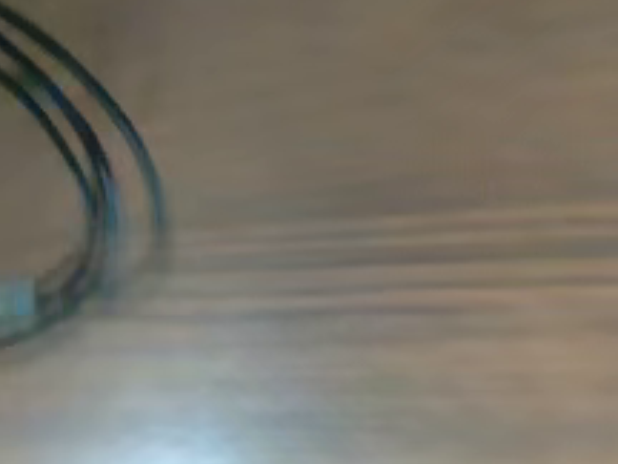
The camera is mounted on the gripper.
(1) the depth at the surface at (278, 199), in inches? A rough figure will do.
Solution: ~14 in
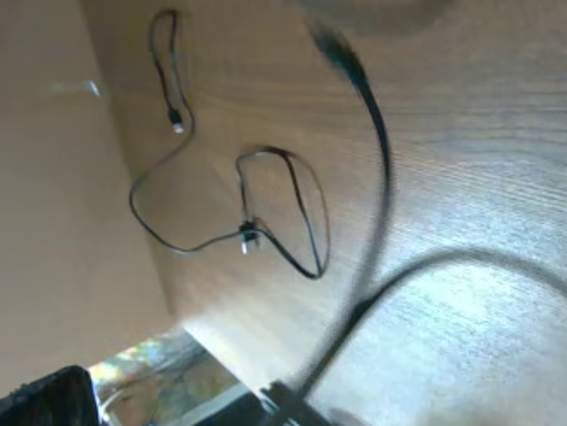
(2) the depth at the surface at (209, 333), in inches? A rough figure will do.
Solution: ~32 in
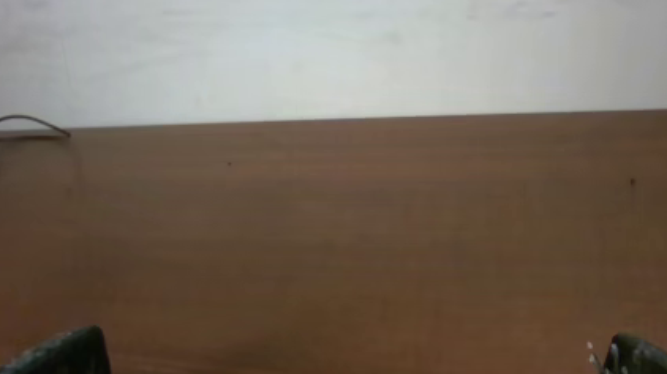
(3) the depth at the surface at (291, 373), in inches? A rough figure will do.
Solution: ~12 in
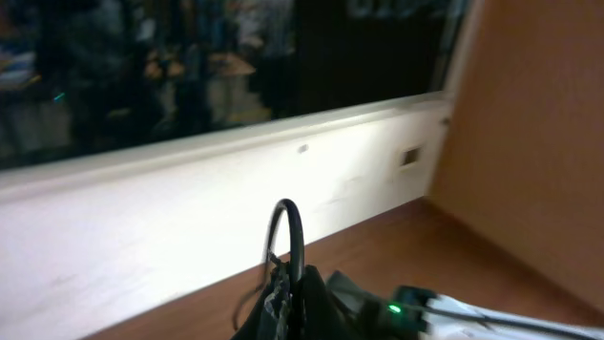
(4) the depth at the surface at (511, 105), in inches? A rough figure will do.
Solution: ~35 in
